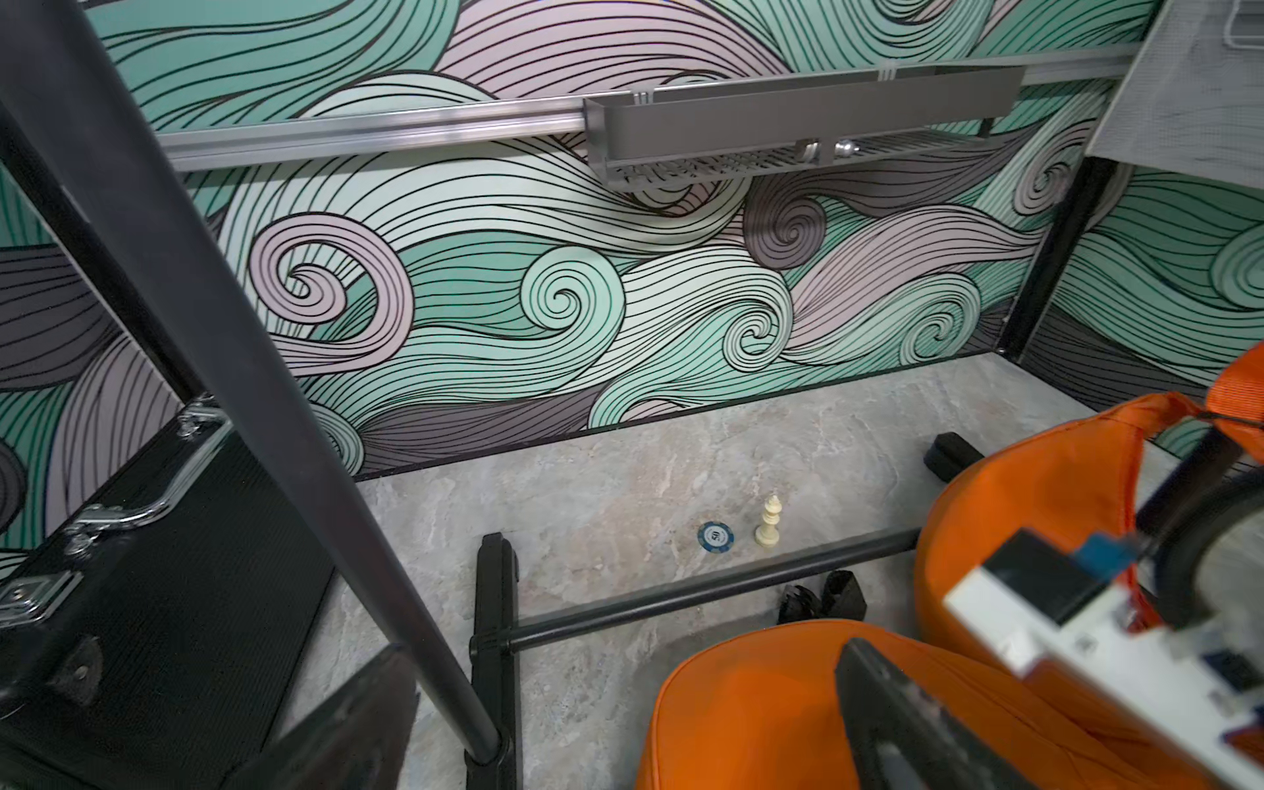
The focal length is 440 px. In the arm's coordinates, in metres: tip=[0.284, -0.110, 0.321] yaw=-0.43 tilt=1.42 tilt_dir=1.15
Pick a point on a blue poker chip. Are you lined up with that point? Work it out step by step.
Blue poker chip: at (713, 536)
Where the gripper would land if lowered vertically: below the image
Gap right in the image: about 0.082 m
Gap up in the image: about 0.282 m
Image right, in the arm's axes = (cos(yaw), sin(yaw)) = (cos(-0.43), sin(-0.43)) = (0.909, -0.417)
Image up, in the arm's axes = (-sin(yaw), cos(yaw)) = (0.417, 0.909)
Move = gap right * image right + gap up * image up = 0.082 * (0.909, -0.417) + 0.282 * (0.417, 0.909) = (0.192, 0.222) m
Target = tip + move = (0.284, -0.110) + (0.192, 0.222) = (0.476, 0.112) m
Distance to move = sqrt(0.192^2 + 0.222^2) = 0.294 m
Lined up (within 0.02 m)? 0.294 >= 0.02, so no
